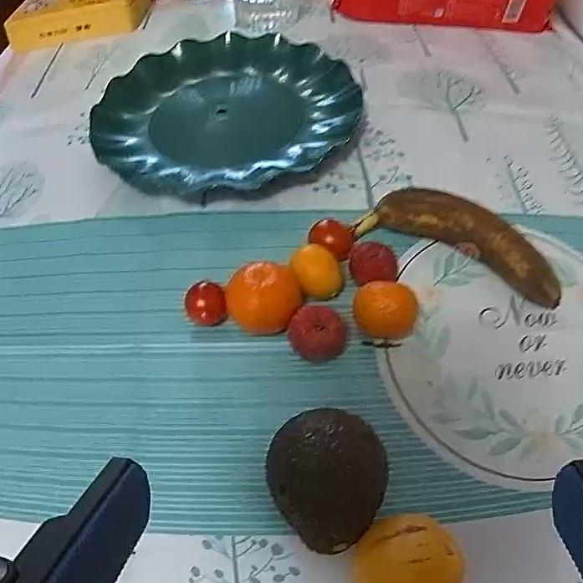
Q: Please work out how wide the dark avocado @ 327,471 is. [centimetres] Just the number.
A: 5.9
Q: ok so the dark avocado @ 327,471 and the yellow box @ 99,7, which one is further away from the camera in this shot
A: yellow box
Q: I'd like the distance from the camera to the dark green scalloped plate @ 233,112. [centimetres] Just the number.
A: 42.9
